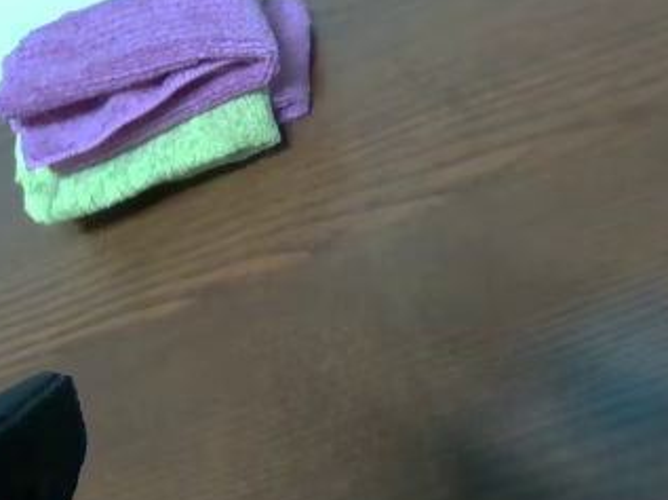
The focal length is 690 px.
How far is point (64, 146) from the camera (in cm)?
36.2
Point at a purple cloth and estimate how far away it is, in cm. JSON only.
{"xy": [150, 58], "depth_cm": 35.4}
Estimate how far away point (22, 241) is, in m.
0.424
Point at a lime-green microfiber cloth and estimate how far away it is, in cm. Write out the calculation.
Location: (228, 133)
Opposite edges: (21, 186), (278, 131)
Apparent size = √((278 − 21)² + (186 − 131)²) = 263 px
Actual size ≈ 14.3 cm
Depth = focal length × actual size / apparent size = 690 × 14.3 / 263 = 37.5 cm
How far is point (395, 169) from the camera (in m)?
0.354
